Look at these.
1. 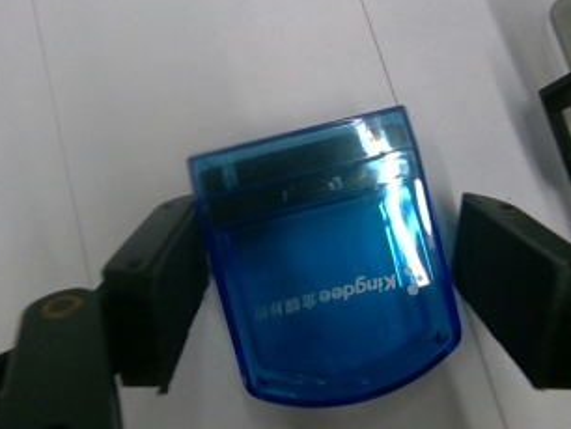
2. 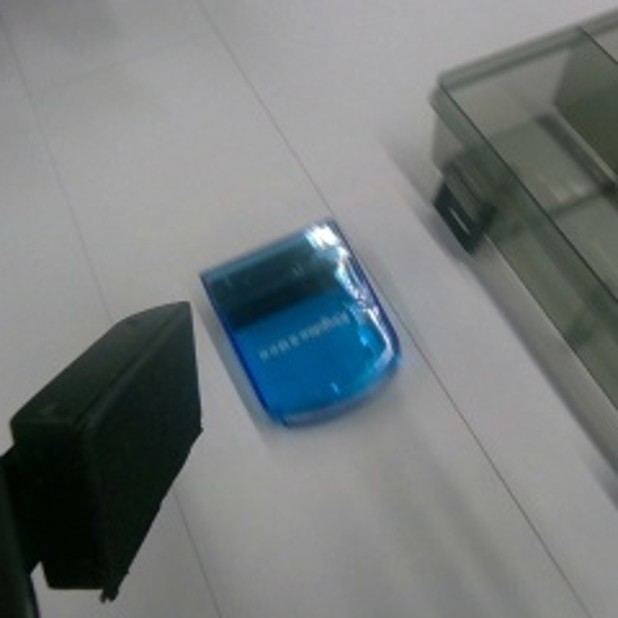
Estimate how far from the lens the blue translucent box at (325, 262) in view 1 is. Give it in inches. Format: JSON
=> {"estimate_in": 3.4}
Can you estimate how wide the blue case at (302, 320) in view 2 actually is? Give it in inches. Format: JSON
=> {"estimate_in": 1.9}
